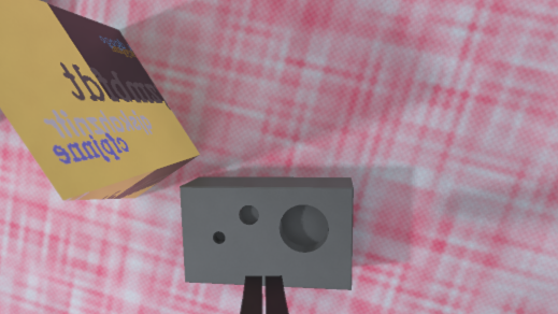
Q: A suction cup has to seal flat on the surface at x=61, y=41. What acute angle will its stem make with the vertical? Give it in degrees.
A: 90
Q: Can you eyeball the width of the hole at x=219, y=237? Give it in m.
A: 0.005
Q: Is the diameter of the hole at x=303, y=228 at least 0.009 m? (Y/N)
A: Y
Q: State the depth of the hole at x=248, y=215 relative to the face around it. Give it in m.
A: 0.005
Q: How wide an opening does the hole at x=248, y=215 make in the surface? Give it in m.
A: 0.008
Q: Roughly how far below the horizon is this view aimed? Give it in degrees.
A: 81
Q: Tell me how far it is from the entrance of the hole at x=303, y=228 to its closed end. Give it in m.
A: 0.008
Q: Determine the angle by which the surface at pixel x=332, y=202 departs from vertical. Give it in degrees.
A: 90
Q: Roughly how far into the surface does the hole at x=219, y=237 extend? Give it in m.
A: 0.005
